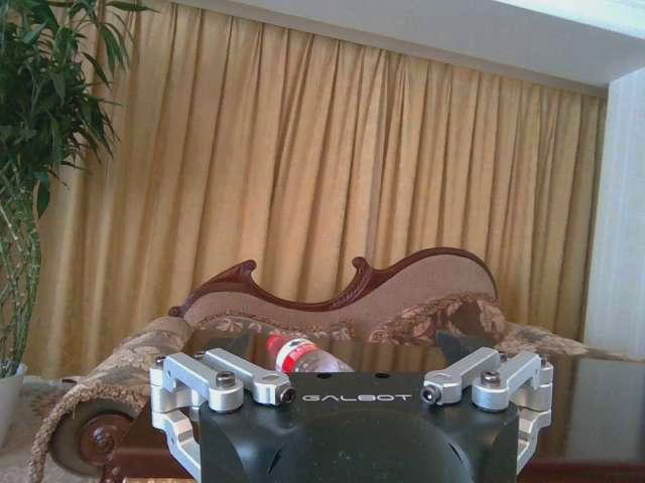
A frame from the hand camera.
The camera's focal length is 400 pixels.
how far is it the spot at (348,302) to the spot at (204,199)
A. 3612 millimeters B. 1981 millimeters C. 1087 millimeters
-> C
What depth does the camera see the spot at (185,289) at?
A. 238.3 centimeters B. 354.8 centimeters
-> A
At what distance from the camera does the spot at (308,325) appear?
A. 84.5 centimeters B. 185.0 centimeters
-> B
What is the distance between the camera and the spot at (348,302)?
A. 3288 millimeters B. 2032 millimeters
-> B
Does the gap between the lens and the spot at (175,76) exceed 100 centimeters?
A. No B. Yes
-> B
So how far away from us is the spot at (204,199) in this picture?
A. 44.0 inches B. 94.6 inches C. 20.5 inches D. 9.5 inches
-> B
